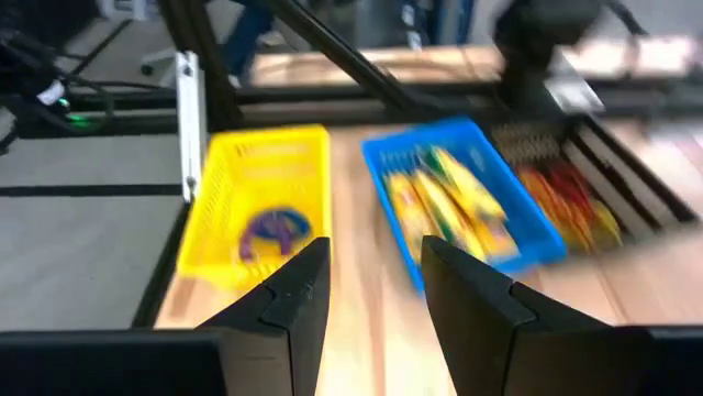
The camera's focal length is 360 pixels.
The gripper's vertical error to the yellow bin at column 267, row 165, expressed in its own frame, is 1.7 in down.
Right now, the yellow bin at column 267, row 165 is 11.0 in from the gripper tips.
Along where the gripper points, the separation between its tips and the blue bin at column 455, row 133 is 9.6 in.
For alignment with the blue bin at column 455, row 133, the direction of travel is right.
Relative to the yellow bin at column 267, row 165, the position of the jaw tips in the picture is lower.
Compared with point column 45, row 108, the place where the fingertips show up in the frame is lower.
